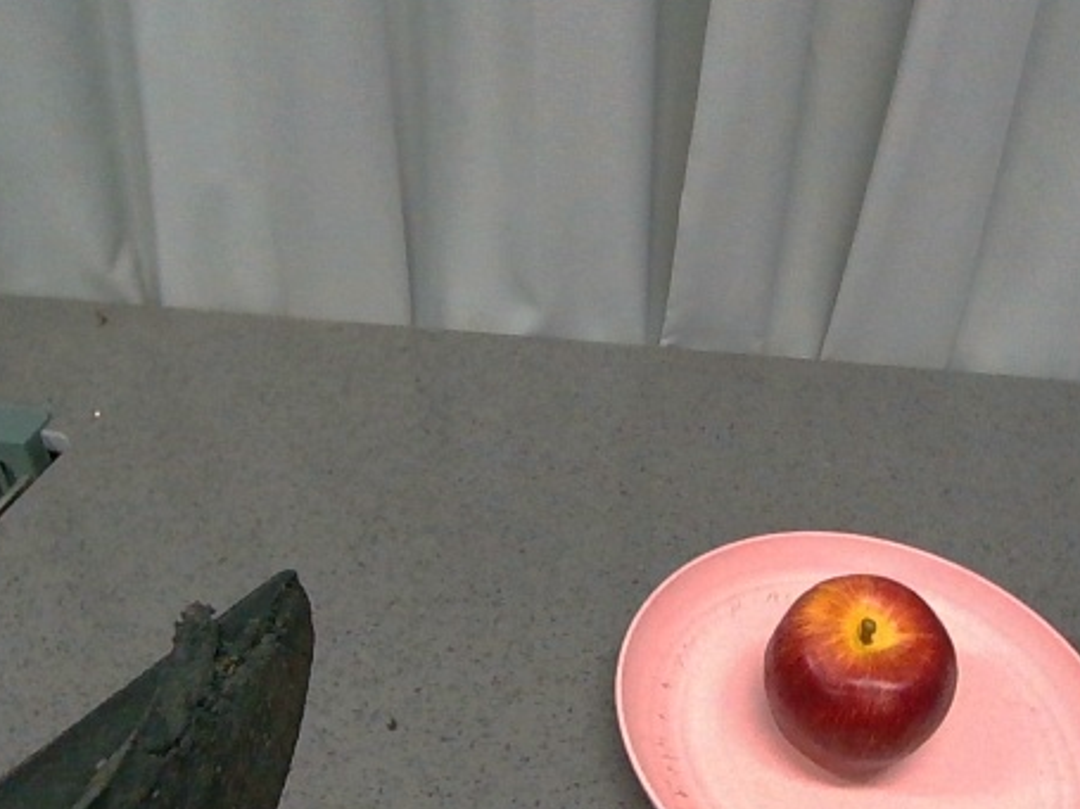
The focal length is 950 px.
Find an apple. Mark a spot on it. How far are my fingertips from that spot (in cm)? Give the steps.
Where the fingertips would meet: at (707, 606), depth ≈ 10.2 cm
Apple: at (858, 655), depth ≈ 38.5 cm
Ahead = object depth − fingertip depth = 38.5 − 10.2 = 28.3 cm
Right of the fingertips ≈ 9.0 cm
Down from the fingertips ≈ 7.2 cm
Total distance = √(ahead² + right² + down²) = √(28.3² + 9.0² + 7.2²) = 30.6 cm
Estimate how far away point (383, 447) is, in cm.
61.7
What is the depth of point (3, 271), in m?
0.764
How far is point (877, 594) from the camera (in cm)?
40.7
